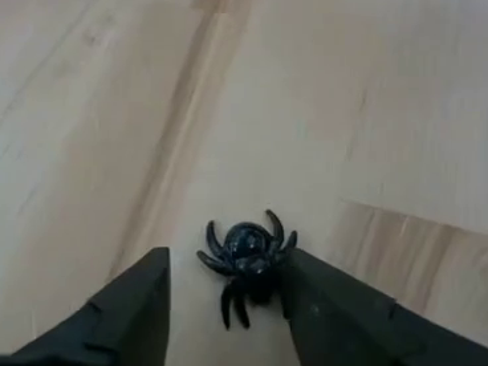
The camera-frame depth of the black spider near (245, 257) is 12 centimetres.
